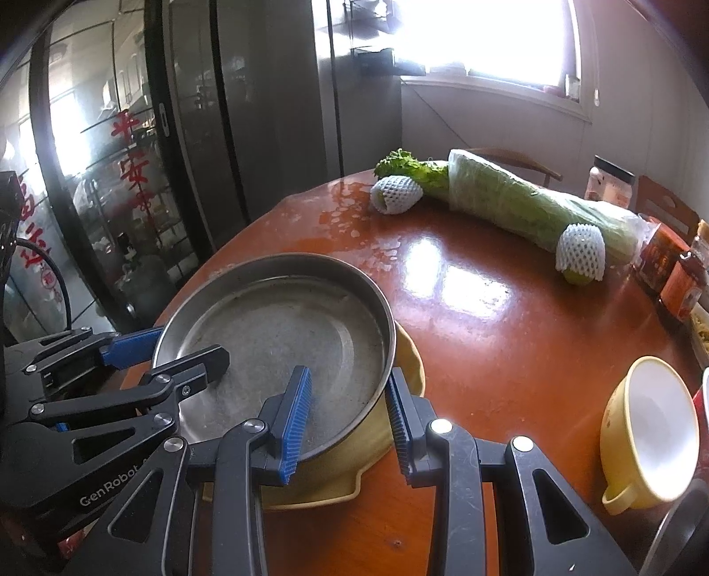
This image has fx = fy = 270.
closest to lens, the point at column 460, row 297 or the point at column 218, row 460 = point at column 218, row 460
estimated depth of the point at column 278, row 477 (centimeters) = 6
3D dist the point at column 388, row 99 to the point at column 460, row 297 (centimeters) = 111
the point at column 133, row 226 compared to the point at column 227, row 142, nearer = point at column 227, row 142
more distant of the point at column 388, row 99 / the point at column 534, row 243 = point at column 388, row 99
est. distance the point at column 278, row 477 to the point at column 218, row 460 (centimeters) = 2
